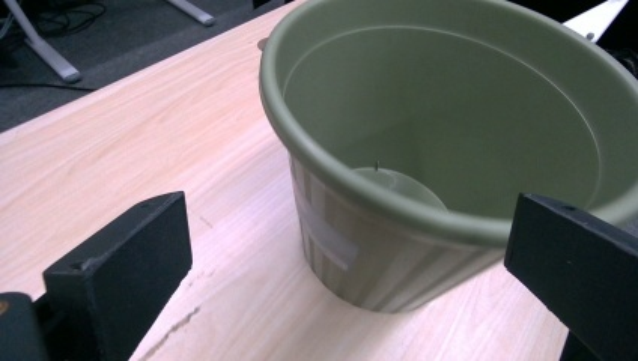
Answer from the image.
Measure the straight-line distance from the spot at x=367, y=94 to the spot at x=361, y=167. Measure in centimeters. 8.7 cm
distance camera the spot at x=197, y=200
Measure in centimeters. 34.9 cm
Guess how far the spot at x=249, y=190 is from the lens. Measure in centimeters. 36.1 cm
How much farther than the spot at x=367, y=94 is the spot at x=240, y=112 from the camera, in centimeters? 14.6 cm
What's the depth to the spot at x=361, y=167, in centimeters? 34.9 cm
